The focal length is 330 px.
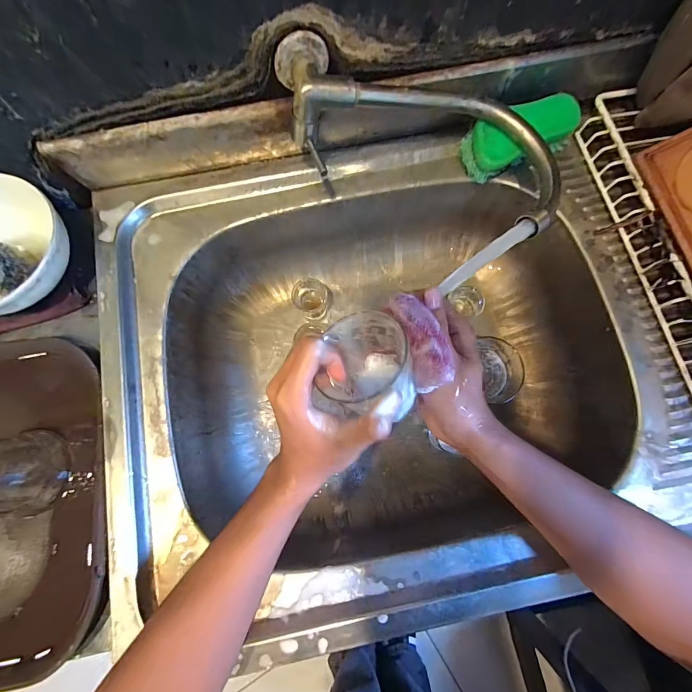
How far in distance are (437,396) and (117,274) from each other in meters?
0.348

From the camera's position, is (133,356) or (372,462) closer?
(133,356)

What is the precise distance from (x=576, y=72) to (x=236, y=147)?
375mm

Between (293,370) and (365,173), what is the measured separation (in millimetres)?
267

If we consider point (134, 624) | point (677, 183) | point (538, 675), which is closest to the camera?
point (134, 624)

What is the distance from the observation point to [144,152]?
33.3 centimetres

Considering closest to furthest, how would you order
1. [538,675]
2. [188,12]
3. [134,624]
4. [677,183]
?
[188,12] → [134,624] → [677,183] → [538,675]

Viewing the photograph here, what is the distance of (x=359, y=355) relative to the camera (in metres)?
0.295

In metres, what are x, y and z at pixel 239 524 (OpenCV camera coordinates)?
(-0.088, 0.147, 0.275)

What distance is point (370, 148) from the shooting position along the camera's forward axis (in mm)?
379

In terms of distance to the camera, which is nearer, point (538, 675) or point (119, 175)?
point (119, 175)

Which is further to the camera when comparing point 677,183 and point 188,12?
point 677,183

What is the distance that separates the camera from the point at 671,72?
12.98 inches

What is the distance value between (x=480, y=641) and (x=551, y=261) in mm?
1096

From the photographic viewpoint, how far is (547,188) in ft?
1.028

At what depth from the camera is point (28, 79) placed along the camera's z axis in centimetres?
26.9

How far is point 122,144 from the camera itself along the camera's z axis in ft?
1.050

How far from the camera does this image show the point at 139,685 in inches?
8.86

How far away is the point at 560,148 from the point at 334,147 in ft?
0.840

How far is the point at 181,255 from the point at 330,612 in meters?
0.386

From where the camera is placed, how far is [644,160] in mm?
340

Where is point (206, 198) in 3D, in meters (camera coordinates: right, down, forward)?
(-0.161, -0.170, 0.384)

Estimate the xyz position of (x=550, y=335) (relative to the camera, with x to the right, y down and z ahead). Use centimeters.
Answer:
(26.8, -1.3, 43.4)
